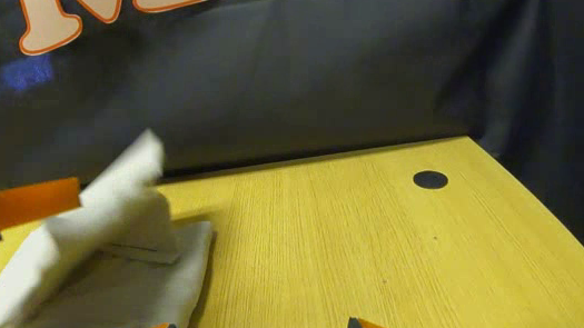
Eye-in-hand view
Input: Which of these two is further from the camera: the trousers at (99, 271), the black cloth wall at (544, 49)?
Output: the black cloth wall
Input: I want to know how far the surface at (182, 306) is from the camera. Give it in inches.
Output: approximately 13.4 inches
Input: What's the camera depth reading for the surface at (288, 168) (inches)?
Output: approximately 24.8 inches
Input: Tell me which of the surface at (88, 291) and the surface at (482, 230) sits nearer to the lens.
Output: the surface at (88, 291)
Input: What's the distance to the surface at (211, 257) from the camera position (inches)?
Output: approximately 17.1 inches
Input: Give me the depth of the surface at (214, 199). Give it in inches.
Output: approximately 22.2 inches
Input: Depth of the surface at (37, 63) from the viewer (inches)?
Output: approximately 16.3 inches
